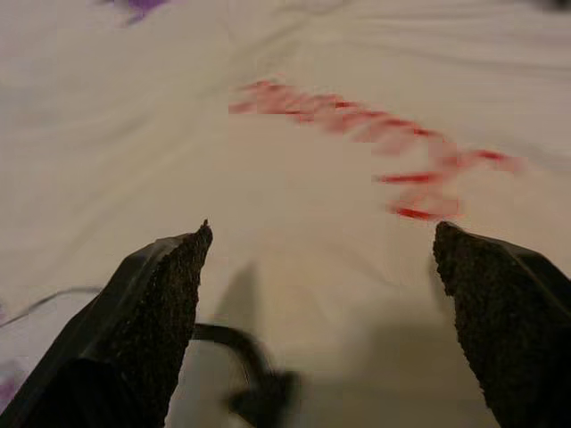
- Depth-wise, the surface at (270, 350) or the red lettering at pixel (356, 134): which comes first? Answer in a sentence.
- Of the surface at (270, 350) and the red lettering at pixel (356, 134), the shallower in depth is the surface at (270, 350).
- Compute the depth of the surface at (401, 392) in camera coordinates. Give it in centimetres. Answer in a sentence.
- The z-distance from the camera to the surface at (401, 392) is 9.8 centimetres.
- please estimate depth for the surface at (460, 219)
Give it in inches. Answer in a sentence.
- The distance between the lens and the surface at (460, 219) is 5.0 inches.
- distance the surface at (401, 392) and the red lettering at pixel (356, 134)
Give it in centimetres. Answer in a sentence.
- The actual distance between the surface at (401, 392) and the red lettering at pixel (356, 134) is close to 10.8 centimetres.
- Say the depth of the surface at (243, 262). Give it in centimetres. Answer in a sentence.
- From the lens, the surface at (243, 262) is about 13.7 centimetres away.
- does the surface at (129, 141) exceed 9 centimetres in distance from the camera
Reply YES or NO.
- YES
